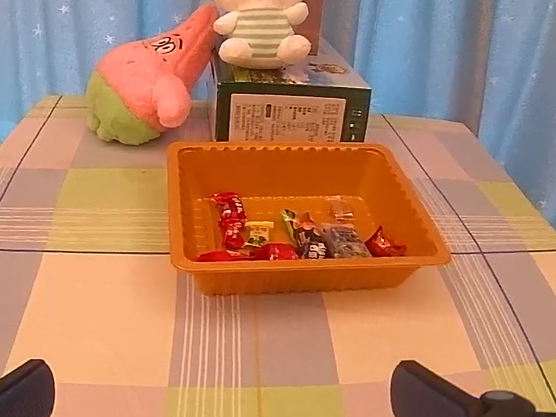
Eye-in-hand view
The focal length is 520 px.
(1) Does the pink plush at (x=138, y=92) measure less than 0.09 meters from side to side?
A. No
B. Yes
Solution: A.
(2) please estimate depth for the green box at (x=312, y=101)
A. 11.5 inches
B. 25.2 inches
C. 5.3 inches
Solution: B.
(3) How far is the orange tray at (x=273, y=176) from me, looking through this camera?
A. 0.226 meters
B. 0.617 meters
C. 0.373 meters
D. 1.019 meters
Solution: B.
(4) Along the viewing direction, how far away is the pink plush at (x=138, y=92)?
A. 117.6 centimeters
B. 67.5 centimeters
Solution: B.
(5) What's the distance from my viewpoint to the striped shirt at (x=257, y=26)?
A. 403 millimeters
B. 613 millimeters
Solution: B.
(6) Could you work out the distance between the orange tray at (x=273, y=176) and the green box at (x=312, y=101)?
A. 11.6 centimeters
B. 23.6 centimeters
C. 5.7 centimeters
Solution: A.
